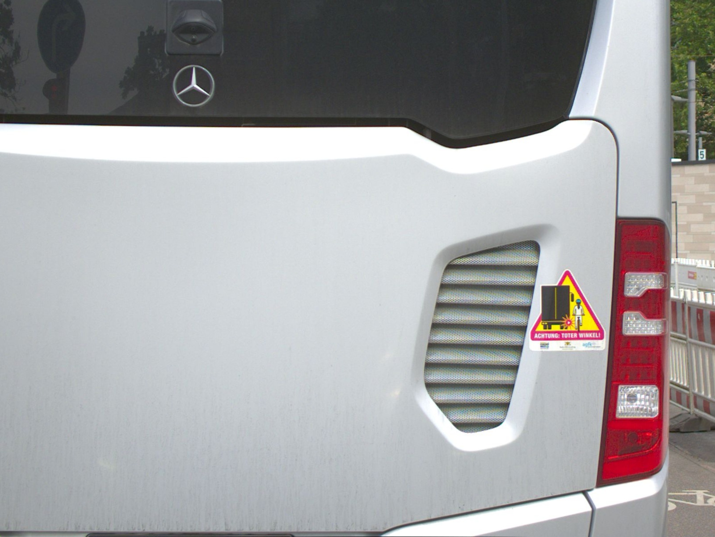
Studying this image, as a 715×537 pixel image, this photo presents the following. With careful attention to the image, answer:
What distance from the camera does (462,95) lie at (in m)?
3.88

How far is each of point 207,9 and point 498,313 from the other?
1.05 metres

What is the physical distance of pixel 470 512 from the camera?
3.83 m

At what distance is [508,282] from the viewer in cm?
386

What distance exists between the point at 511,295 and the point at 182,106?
0.95 meters

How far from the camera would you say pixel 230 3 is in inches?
150

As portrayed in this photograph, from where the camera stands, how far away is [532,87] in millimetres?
3798

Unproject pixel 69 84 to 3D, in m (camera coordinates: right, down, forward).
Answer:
(-0.71, -0.45, 3.78)

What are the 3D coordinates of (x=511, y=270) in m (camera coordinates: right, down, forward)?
(0.39, 0.01, 3.89)

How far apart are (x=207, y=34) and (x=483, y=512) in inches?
54.0

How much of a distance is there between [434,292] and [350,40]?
26.1 inches

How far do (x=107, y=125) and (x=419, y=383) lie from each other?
1.01 m

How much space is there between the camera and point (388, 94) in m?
3.85

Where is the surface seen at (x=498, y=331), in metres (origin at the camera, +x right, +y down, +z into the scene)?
(0.37, 0.16, 3.95)

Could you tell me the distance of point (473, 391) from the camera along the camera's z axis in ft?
12.7

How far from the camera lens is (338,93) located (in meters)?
3.82

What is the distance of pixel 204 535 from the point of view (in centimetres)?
383

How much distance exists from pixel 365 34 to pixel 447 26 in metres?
0.21
